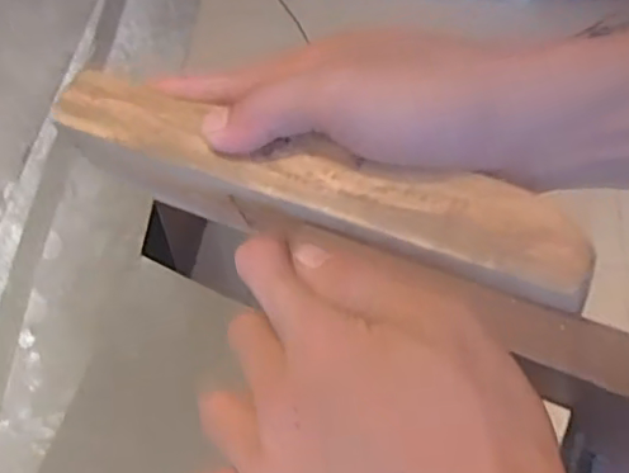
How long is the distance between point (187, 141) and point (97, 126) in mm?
46

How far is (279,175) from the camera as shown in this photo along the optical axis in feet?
0.934

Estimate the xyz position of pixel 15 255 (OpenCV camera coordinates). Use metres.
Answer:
(-0.317, 0.020, 0.775)

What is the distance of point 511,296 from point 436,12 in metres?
1.599

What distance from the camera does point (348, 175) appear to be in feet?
0.913

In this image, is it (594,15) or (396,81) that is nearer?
(396,81)

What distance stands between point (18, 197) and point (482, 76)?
27.15 inches

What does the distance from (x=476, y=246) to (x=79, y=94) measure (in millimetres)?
189

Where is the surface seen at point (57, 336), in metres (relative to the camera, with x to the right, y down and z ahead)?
(-0.257, 0.100, 0.733)

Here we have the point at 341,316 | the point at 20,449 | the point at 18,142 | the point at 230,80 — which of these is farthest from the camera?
the point at 18,142

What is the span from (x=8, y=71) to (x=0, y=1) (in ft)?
0.386

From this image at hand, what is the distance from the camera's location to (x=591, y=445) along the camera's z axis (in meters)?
0.289

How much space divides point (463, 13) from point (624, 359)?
1622 millimetres

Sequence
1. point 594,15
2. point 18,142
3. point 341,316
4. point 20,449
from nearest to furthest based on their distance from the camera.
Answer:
point 341,316 → point 20,449 → point 18,142 → point 594,15

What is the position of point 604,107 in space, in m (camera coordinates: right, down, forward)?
(0.100, -0.045, 0.255)

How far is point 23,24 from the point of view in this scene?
3.184ft

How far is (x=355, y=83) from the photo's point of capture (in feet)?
0.840

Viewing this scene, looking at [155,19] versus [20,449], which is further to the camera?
[155,19]

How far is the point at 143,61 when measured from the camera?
35.73 inches

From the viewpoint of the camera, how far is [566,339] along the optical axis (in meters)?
0.248

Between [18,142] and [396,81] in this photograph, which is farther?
[18,142]

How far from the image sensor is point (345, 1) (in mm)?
1762

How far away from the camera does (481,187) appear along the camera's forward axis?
10.35 inches
